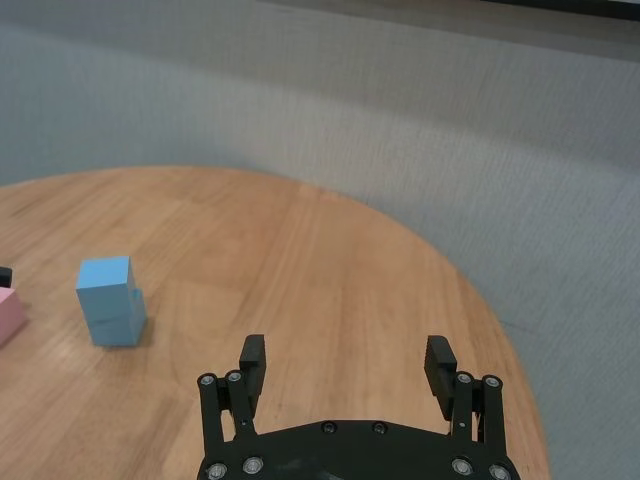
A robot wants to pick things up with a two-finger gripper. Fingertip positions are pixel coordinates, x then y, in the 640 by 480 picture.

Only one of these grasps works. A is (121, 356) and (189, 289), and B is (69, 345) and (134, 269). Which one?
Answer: B

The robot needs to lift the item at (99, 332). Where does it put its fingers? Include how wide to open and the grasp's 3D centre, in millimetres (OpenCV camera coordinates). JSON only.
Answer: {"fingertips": [[71, 308], [155, 300]], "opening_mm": 55, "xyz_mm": [-146, 44, 280]}

